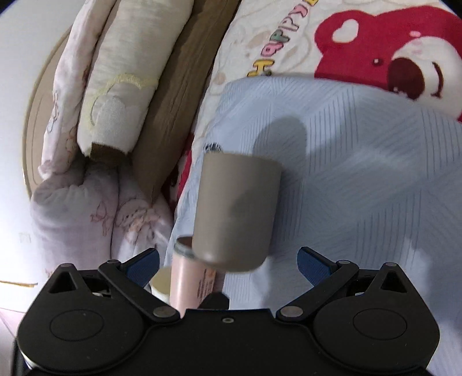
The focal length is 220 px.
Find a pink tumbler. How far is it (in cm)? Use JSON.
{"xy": [193, 283], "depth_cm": 25.8}
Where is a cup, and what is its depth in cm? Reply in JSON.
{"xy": [237, 211], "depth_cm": 17.3}
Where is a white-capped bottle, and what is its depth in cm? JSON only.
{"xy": [162, 282], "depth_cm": 33.8}
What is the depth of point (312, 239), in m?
0.175
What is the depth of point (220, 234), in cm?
17.8
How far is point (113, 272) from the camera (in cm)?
7.4
